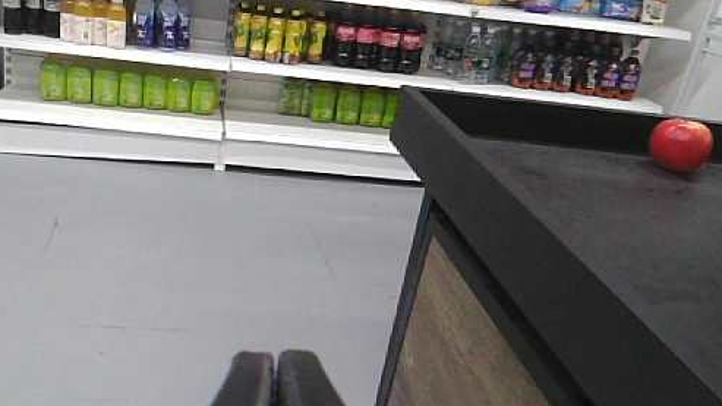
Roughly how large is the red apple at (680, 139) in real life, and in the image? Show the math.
Actual size ≈ 8.5 cm
Endpoints: (676, 170), (684, 119)
Size in the image = √((684 − 676)² + (170 − 119)²) = 52 px
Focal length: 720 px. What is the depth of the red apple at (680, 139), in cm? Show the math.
Depth = focal length × actual size / size in the image = 720 × 8.5 / 52 = 117.7 cm
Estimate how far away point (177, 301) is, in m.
1.964
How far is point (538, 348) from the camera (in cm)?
87.0
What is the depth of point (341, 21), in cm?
302.6
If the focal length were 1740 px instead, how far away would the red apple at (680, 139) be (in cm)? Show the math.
Depth = focal length × actual size / size in the image = 1740 × 8.5 / 52 = 284.4 cm
